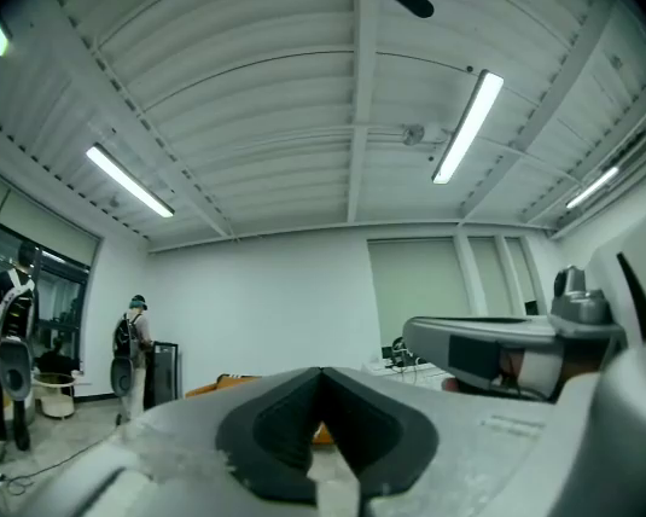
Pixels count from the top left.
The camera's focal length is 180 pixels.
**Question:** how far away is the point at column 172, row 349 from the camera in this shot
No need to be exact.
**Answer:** approximately 1.9 metres

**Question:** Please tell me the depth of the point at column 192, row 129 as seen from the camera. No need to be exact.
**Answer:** approximately 1.2 metres

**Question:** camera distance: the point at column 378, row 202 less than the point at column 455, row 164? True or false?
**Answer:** false

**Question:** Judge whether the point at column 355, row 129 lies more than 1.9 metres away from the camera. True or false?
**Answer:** false

